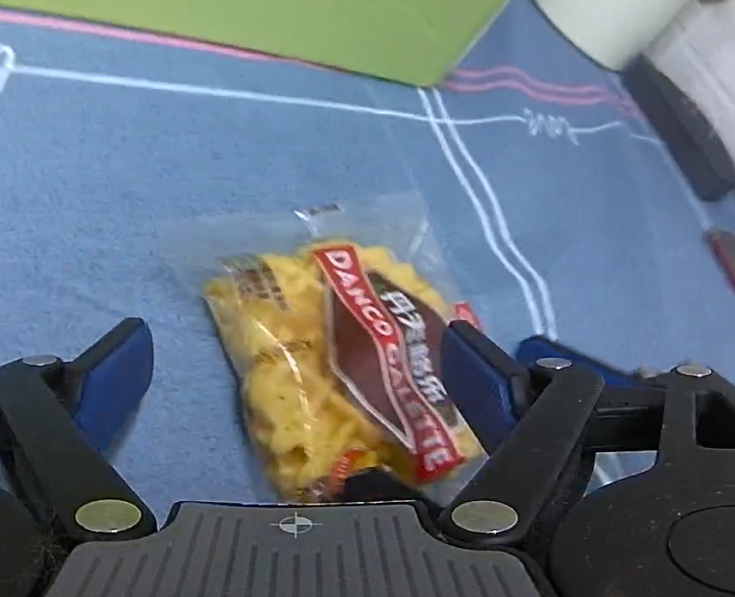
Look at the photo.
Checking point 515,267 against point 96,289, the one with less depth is point 96,289.
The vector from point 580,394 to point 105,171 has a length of 6.8 in.
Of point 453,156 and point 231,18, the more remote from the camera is point 453,156.
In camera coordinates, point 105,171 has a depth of 8.0 in.
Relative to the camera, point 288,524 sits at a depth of 2.6 in.
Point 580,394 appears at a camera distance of 3.8 in.
